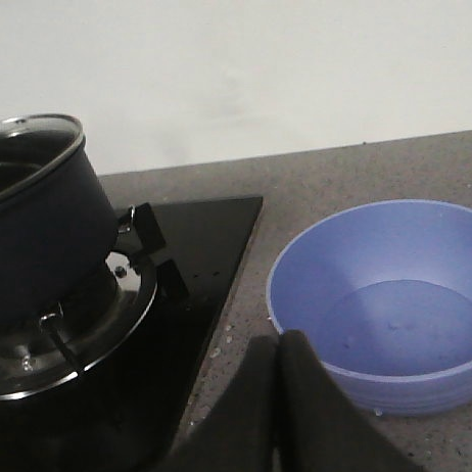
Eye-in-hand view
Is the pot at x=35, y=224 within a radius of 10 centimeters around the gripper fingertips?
No

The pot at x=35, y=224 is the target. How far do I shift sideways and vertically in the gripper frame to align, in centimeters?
left by 15.1 / down by 3.4

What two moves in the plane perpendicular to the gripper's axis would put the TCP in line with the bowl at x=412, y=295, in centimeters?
right by 9.3 / down by 9.0

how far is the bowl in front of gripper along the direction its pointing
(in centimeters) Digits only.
21.0

